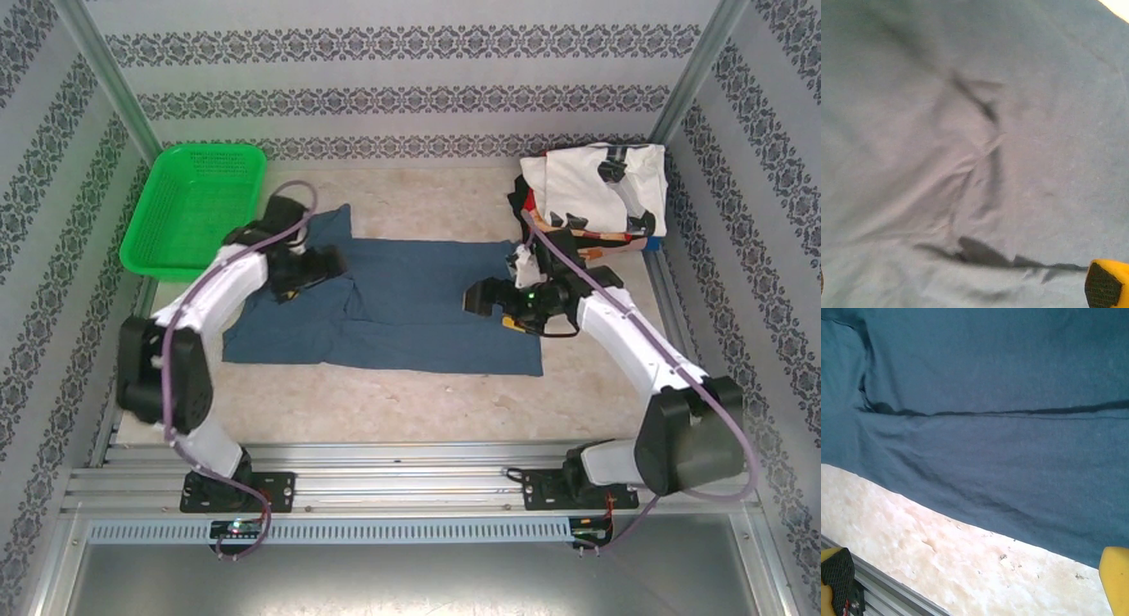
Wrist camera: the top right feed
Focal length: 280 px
Question: Where is the cloth at column 942, row 139 left-right relative to the gripper fingers, and how far, in centimeters?
Answer: 0.8 cm left

Question: What forward advance puts the fingertips level with the cloth at column 942, row 139?
A: 19.8 cm
B: 12.0 cm
Answer: B: 12.0 cm

Question: How big a vertical shift, in the gripper's frame, aims the gripper at the cloth at column 942, row 139, in centimeters?
Answer: 0.4 cm up

